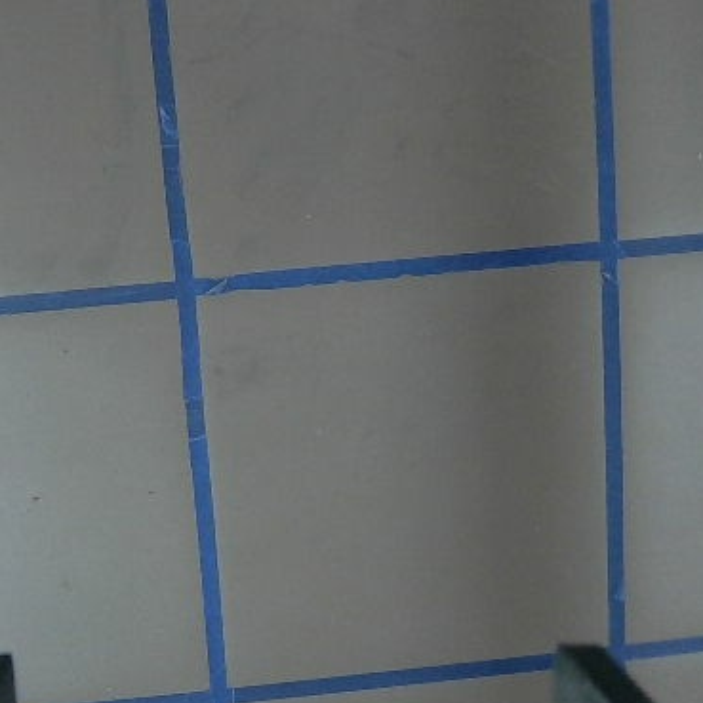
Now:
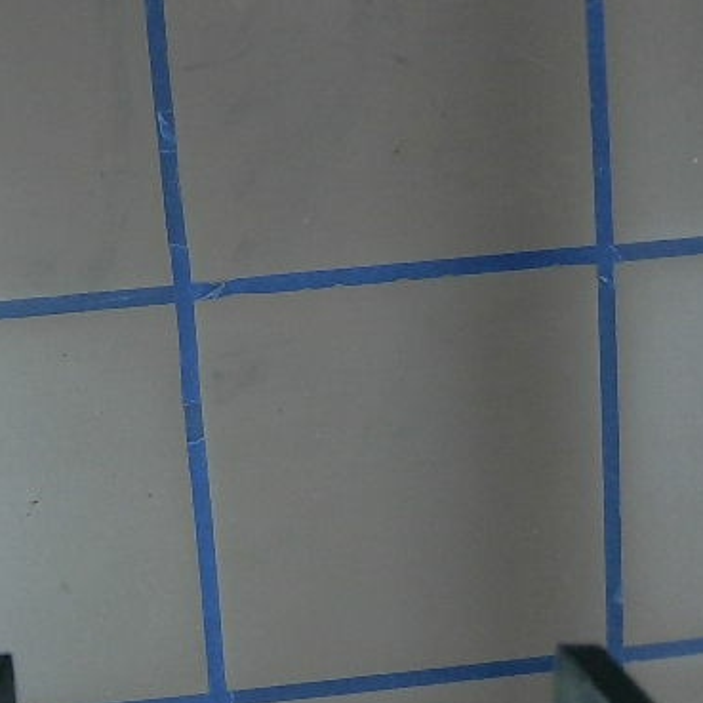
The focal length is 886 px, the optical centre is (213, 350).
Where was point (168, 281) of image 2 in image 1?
[170, 276]
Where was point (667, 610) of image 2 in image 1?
[669, 608]
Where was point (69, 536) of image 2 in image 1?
[70, 532]
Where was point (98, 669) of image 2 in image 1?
[98, 666]
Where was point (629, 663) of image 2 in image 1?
[631, 662]
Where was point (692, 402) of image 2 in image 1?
[695, 400]
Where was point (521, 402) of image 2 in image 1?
[523, 400]
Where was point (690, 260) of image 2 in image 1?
[694, 257]
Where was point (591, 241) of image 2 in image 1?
[594, 237]
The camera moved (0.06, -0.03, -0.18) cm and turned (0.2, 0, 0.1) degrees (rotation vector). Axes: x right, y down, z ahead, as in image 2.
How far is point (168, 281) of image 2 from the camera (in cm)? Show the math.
Match in image 1: (170, 276)
Lens distortion: small
Corrected for the turn = (170, 276) rotated by (-0.2, 0, -0.1) degrees = (170, 279)
Shift in x = 170 − 168 = 2 px, too small to triangulate
Estimated depth ≈ 48.8 cm
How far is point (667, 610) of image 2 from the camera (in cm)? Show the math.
Match in image 1: (669, 608)
Lens distortion: small
Corrected for the turn = (669, 608) rotated by (-0.2, 0, -0.1) degrees = (670, 611)
Shift in x = 670 − 667 = 3 px, too small to triangulate
Estimated depth ≈ 52.6 cm
